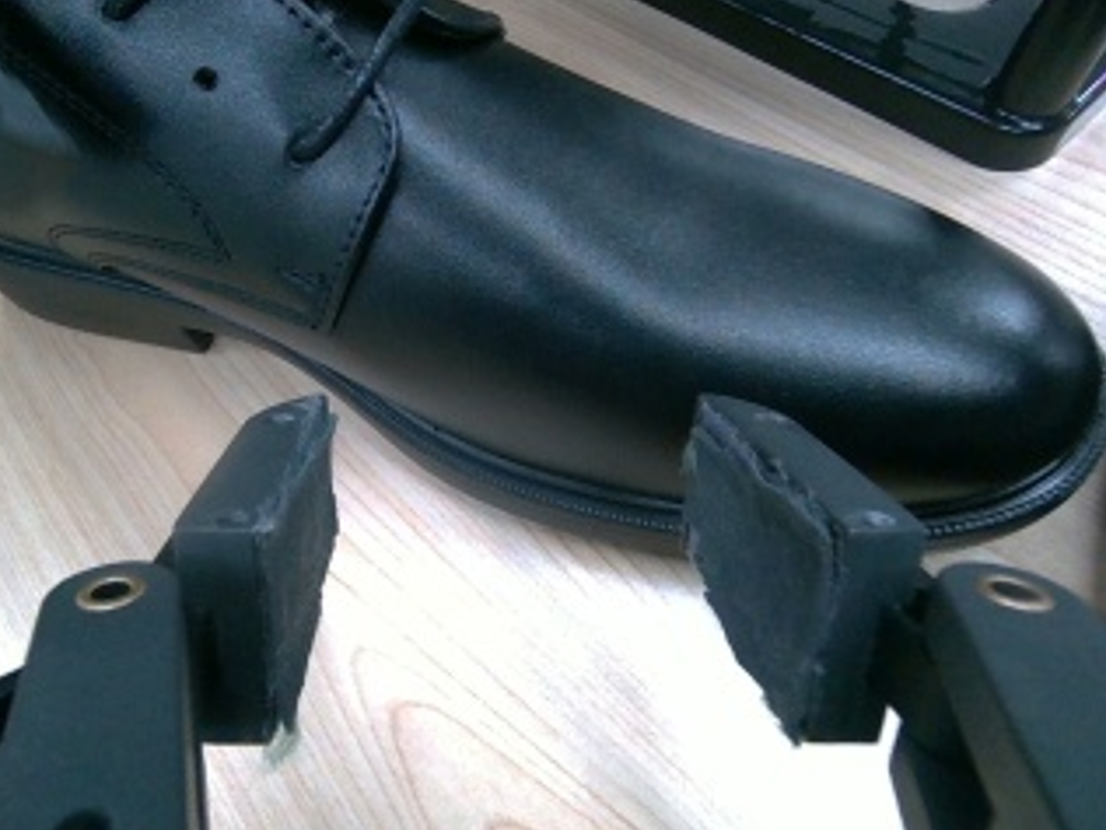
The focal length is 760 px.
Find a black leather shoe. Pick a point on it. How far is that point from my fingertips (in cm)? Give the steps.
Where the fingertips would meet: pixel (509, 457), depth ~ 11.2 cm
Black leather shoe: pixel (309, 176), depth ~ 14.3 cm
Ahead = object depth - fingertip depth = 14.3 - 11.2 = 3.1 cm
Right of the fingertips ~ -3.5 cm
Down from the fingertips ~ -5.1 cm
Total distance = sqrt(ahead**2 + right**2 + down**2) = sqrt(3.1**2 + (-3.5)**2 + (-5.1)**2) = 6.9 cm
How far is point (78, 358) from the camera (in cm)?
22.0
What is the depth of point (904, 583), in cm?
6.9
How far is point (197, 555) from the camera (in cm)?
6.7
